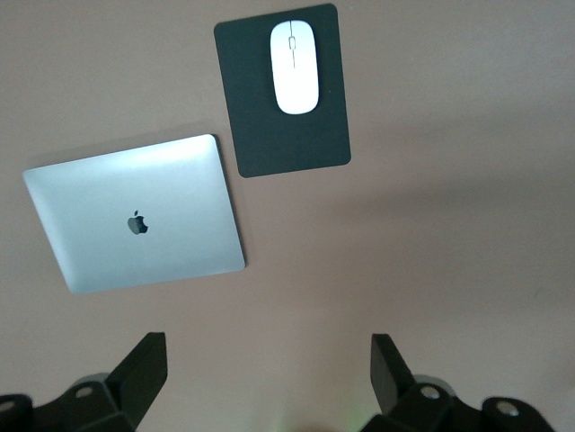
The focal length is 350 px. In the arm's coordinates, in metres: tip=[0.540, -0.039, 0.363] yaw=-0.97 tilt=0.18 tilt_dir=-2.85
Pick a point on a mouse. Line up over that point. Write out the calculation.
Mouse: at (292, 40)
Where the gripper would land: (296, 198)
Gap right in the image ≈ 0.000 m
Gap up in the image ≈ 0.210 m
Image right, in the arm's axes = (cos(yaw), sin(yaw)) = (cos(-0.97), sin(-0.97)) = (0.565, -0.825)
Image up, in the arm's axes = (-sin(yaw), cos(yaw)) = (0.825, 0.565)
Move = gap right × image right + gap up × image up = 0.000 × (0.565, -0.825) + 0.210 × (0.825, 0.565) = (0.173, 0.119) m
New position = tip + move = (0.540, -0.039) + (0.173, 0.119) = (0.713, 0.080) m
Length of the move = √(0.173² + 0.119²) = 0.210 m
Lined up to begin with (within 0.02 m)? 0.210 ≥ 0.02, so no
